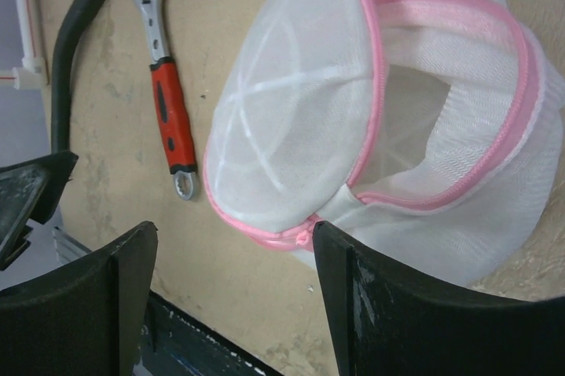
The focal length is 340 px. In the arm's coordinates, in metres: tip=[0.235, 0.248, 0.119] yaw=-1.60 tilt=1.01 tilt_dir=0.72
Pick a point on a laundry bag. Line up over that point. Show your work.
Laundry bag: at (365, 61)
Where the gripper would land: (292, 210)
Error right in the picture ≈ 0.032 m
Error up in the picture ≈ 0.070 m
Picture right, in the arm's axes = (cos(yaw), sin(yaw)) = (cos(-1.60), sin(-1.60)) = (-0.029, -1.000)
Picture up, in the arm's axes = (-sin(yaw), cos(yaw)) = (1.000, -0.029)
Move = error right × picture right + error up × picture up = 0.032 × (-0.029, -1.000) + 0.070 × (1.000, -0.029) = (0.069, -0.034) m
New position = tip + move = (0.235, 0.248) + (0.069, -0.034) = (0.304, 0.214) m
Length of the move = √(0.069² + (-0.034)²) = 0.077 m
Lined up already (within 0.02 m)? 0.077 ≥ 0.02, so no
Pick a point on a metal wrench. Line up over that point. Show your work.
Metal wrench: at (168, 93)
Where the gripper would land: (292, 210)
Error right in the picture ≈ -0.178 m
Error up in the picture ≈ 0.068 m
Picture right, in the arm's axes = (cos(yaw), sin(yaw)) = (cos(-1.60), sin(-1.60)) = (-0.029, -1.000)
Picture up, in the arm's axes = (-sin(yaw), cos(yaw)) = (1.000, -0.029)
Move = error right × picture right + error up × picture up = -0.178 × (-0.029, -1.000) + 0.068 × (1.000, -0.029) = (0.073, 0.176) m
New position = tip + move = (0.235, 0.248) + (0.073, 0.176) = (0.308, 0.424) m
Length of the move = √(0.073² + 0.176²) = 0.191 m
Lined up already (within 0.02 m)? 0.191 ≥ 0.02, so no
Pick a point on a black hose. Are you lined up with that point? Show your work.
Black hose: at (78, 18)
Where the gripper would land: (292, 210)
Error right in the picture ≈ -0.348 m
Error up in the picture ≈ 0.161 m
Picture right, in the arm's axes = (cos(yaw), sin(yaw)) = (cos(-1.60), sin(-1.60)) = (-0.029, -1.000)
Picture up, in the arm's axes = (-sin(yaw), cos(yaw)) = (1.000, -0.029)
Move = error right × picture right + error up × picture up = -0.348 × (-0.029, -1.000) + 0.161 × (1.000, -0.029) = (0.171, 0.343) m
New position = tip + move = (0.235, 0.248) + (0.171, 0.343) = (0.406, 0.591) m
Length of the move = √(0.171² + 0.343²) = 0.383 m
Lined up (within 0.02 m)? 0.383 ≥ 0.02, so no
